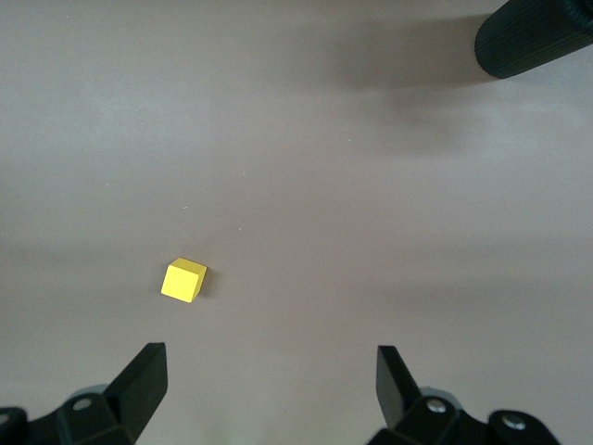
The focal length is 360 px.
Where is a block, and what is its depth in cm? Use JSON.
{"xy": [183, 277], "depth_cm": 55.2}
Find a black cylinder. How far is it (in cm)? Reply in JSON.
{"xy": [530, 32], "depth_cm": 40.6}
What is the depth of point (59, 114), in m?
0.561
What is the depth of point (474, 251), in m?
0.590
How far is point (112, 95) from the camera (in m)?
0.555
